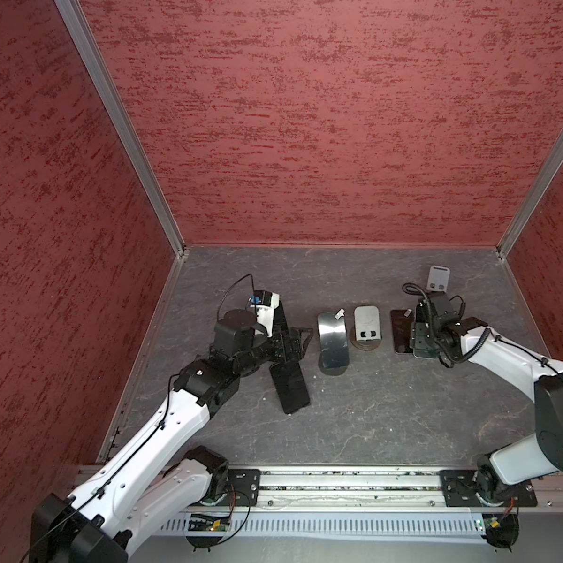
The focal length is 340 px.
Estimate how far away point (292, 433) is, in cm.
83.6
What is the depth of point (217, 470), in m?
0.649
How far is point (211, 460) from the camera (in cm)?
67.0
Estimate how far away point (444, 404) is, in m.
0.884
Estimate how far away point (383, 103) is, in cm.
86.3
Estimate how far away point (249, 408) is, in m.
0.873
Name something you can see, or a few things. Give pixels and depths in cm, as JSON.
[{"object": "purple round base phone stand", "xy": [438, 280], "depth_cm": 103.9}, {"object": "aluminium front rail", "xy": [283, 489], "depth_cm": 76.6}, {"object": "reflective phone on centre stand", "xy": [334, 359], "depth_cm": 88.9}, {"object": "white slotted cable duct", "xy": [240, 524], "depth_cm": 71.2}, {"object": "dark round centre stand", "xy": [335, 364], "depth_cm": 88.5}]
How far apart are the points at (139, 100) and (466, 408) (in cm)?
115.8
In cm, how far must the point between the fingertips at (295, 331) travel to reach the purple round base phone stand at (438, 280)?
50.2
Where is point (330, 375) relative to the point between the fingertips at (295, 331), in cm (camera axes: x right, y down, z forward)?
7.9, 14.1, 15.2
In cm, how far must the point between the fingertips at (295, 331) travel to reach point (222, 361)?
22.4
